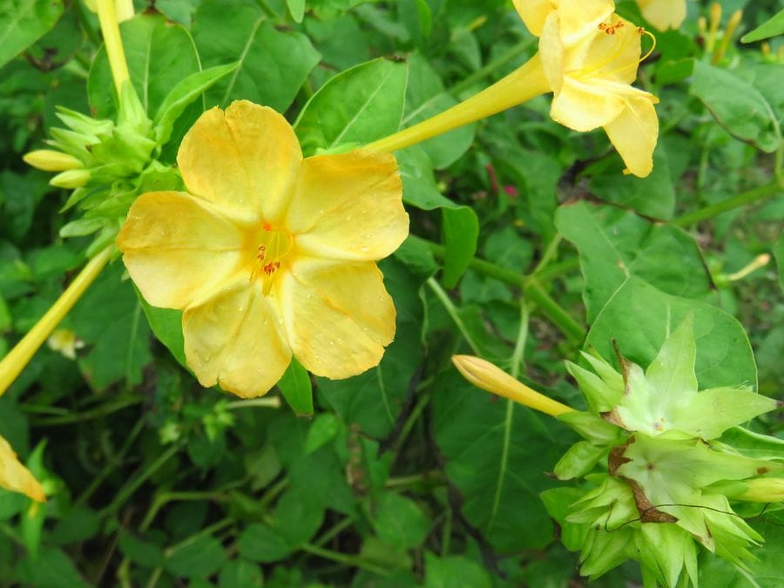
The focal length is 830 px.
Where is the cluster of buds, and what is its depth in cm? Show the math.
Pixel: (104, 166)
Opposite edges: (75, 235), (133, 91)
Size in pixels = √((133 − 75)² + (235 − 91)²) = 155 px
Real size ≈ 1.8 cm
Depth = focal length × real size ÷ size in pixels = 830 × 1.8 ÷ 155 = 9.6 cm
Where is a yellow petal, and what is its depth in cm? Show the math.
Pixel: (179, 248)
Opposite edges: (123, 227), (248, 275)
Size in pixels = √((248 − 123)² + (275 − 227)²) = 134 px
Real size ≈ 1.4 cm
Depth = focal length × real size ÷ size in pixels = 830 × 1.4 ÷ 134 = 8.7 cm
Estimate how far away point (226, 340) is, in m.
0.086
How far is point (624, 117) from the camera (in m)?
0.092
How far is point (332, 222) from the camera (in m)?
0.086
